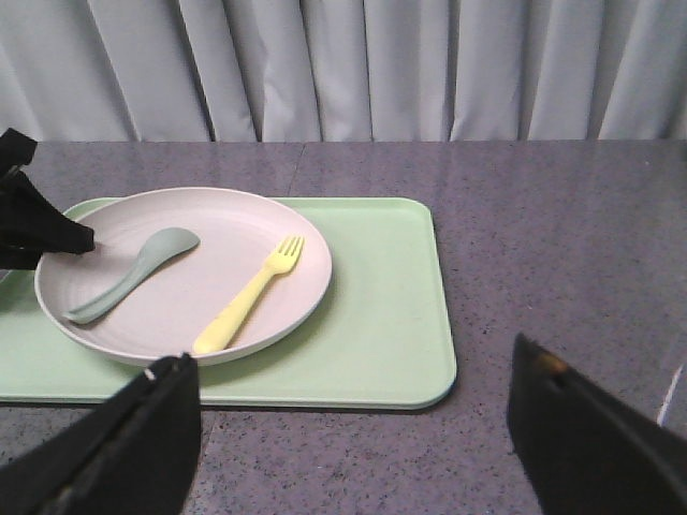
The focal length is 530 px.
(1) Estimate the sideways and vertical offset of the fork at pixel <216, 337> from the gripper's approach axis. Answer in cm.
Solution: 10 cm to the left, then 13 cm down
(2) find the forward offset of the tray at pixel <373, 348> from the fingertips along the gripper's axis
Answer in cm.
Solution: 24 cm
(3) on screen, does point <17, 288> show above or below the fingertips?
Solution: Above
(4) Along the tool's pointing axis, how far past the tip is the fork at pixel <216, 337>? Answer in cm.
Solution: 25 cm
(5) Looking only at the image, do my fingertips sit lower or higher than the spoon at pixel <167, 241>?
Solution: Lower
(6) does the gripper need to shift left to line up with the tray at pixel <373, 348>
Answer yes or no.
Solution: No
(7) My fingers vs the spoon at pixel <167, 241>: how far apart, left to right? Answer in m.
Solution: 0.17 m to the left
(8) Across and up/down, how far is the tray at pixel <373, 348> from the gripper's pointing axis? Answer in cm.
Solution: 2 cm to the right, then 14 cm down
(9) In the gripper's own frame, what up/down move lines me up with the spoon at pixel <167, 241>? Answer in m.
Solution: 0.10 m down
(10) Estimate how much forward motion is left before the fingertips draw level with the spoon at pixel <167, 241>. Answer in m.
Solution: 0.37 m
